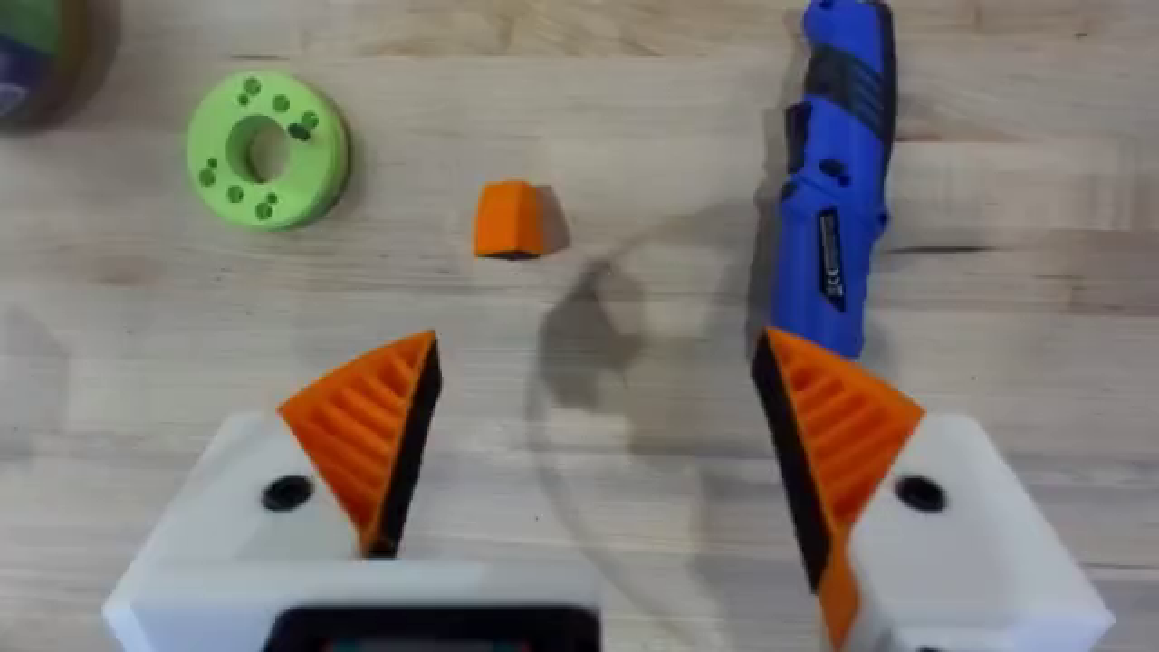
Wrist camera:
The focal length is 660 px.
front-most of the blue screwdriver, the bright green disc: The blue screwdriver
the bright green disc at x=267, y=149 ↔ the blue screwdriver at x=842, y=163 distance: 31.8 cm
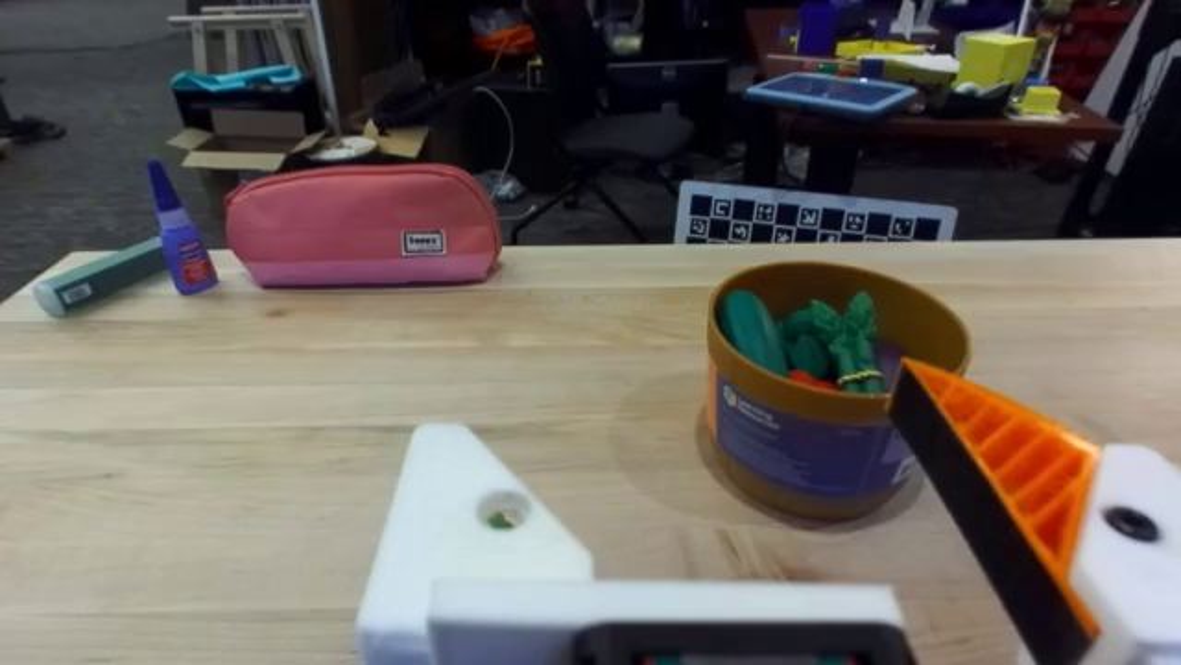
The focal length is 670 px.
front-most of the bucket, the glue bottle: The bucket
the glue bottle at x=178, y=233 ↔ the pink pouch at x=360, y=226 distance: 16.3 cm
